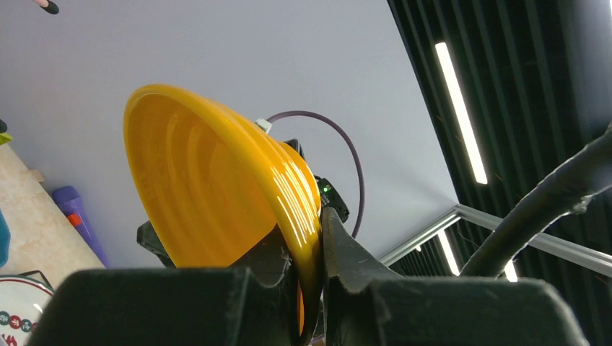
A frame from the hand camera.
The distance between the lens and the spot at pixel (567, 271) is eight feet.
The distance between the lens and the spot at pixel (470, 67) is seven feet.
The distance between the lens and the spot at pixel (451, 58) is eight feet.
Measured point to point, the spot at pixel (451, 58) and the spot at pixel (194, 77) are seven feet apart.
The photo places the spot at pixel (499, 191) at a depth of eight feet.
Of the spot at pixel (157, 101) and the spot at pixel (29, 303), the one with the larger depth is the spot at pixel (29, 303).
